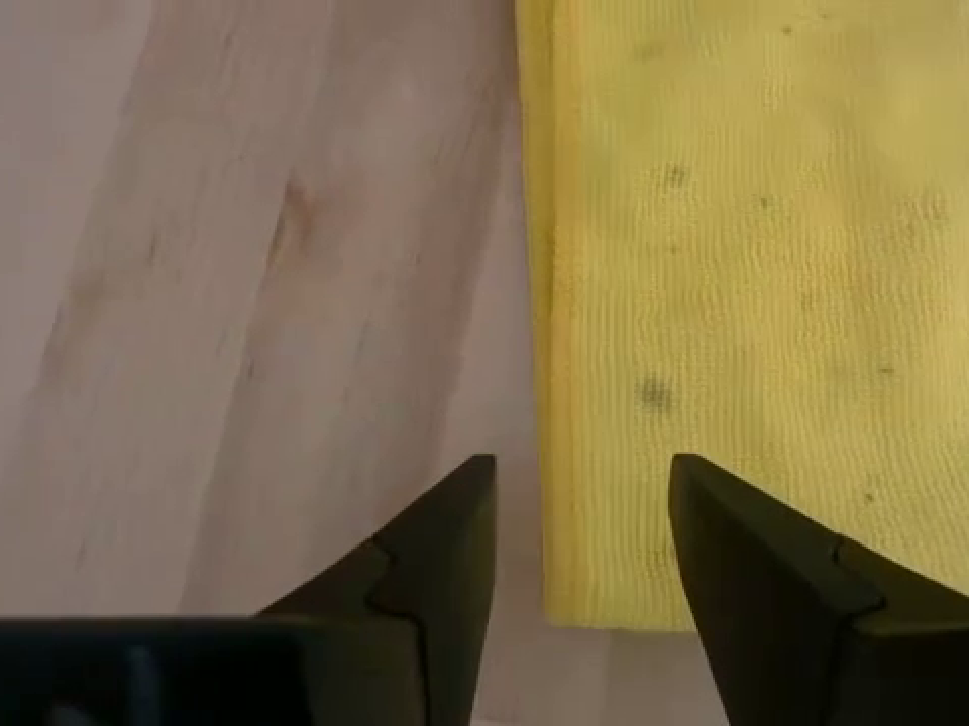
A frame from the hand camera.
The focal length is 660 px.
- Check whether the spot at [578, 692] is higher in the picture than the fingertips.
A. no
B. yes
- A
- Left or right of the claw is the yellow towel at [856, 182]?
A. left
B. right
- B
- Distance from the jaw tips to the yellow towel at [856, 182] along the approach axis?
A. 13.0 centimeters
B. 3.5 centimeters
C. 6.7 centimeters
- C
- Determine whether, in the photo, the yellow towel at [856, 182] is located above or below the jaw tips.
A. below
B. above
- B
